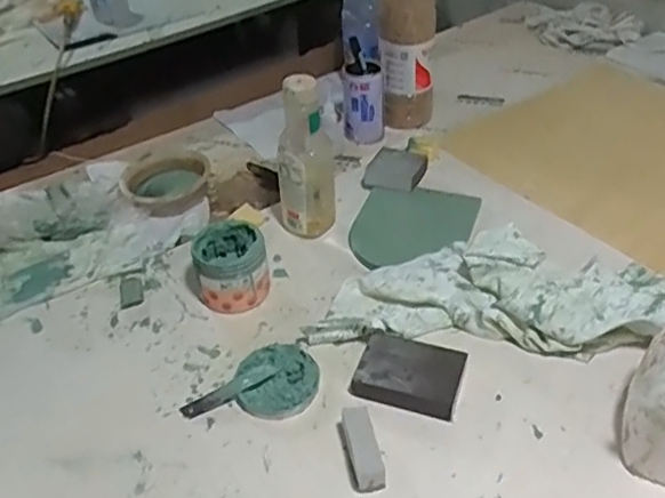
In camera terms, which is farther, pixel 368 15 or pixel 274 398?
pixel 368 15

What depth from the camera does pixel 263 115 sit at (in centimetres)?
110.7

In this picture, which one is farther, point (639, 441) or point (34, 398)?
point (34, 398)

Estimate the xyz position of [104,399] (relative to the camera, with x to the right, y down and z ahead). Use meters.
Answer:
(-0.224, 0.148, 0.634)

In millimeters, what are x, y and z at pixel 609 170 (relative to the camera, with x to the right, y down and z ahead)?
(396, -112, 922)

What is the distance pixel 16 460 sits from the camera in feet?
1.942

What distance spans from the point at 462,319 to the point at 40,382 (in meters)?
0.447

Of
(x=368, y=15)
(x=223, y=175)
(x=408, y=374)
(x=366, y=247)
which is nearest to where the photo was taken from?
(x=408, y=374)

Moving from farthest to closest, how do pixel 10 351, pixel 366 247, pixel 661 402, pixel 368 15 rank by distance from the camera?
pixel 368 15
pixel 366 247
pixel 10 351
pixel 661 402

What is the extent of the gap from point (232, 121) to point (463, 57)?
0.483 m

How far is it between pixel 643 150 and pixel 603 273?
334mm

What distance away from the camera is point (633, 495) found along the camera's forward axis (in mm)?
548

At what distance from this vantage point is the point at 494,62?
125.0 cm

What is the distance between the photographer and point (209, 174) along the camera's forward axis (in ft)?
3.163

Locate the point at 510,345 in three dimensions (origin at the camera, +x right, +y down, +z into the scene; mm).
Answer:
(186, 101, 677)

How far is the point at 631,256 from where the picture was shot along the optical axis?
2.519ft

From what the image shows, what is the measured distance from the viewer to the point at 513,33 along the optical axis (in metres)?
1.333

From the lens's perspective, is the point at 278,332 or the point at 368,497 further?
the point at 278,332

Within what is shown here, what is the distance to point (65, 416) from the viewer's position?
624 mm

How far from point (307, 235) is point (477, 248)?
227mm

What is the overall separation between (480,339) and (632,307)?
0.500 feet

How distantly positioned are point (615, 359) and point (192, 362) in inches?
17.10

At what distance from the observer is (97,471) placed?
580 millimetres
